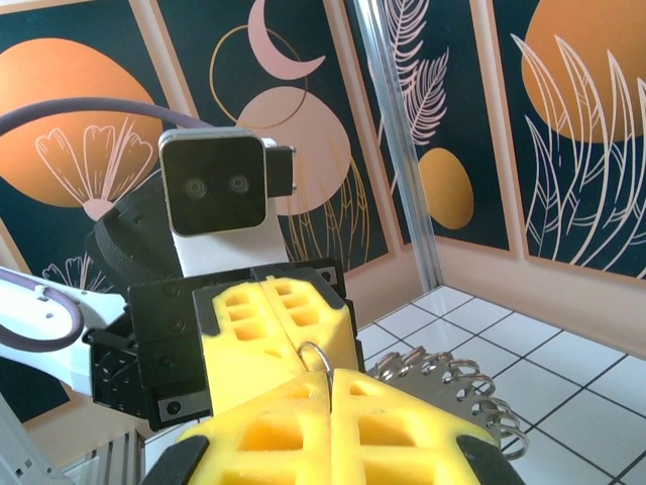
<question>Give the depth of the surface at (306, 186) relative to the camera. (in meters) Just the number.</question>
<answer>0.831</answer>
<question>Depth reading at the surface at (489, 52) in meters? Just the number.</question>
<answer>0.625</answer>
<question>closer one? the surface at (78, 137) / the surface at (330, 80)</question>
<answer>surface at (78, 137)</answer>
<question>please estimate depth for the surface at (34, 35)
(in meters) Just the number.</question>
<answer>0.602</answer>
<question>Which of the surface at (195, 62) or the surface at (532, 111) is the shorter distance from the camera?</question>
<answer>surface at (532, 111)</answer>
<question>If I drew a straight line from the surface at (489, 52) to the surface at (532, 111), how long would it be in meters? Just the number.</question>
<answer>0.120</answer>
